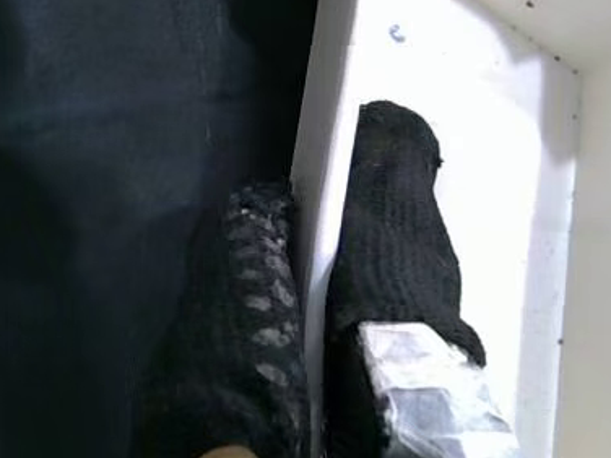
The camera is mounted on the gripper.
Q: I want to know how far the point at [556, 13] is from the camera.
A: 20.4cm
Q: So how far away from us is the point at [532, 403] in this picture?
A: 19.6cm
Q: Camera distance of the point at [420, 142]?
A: 8.3cm
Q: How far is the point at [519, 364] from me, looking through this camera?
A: 19.4cm
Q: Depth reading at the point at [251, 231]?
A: 7.0cm
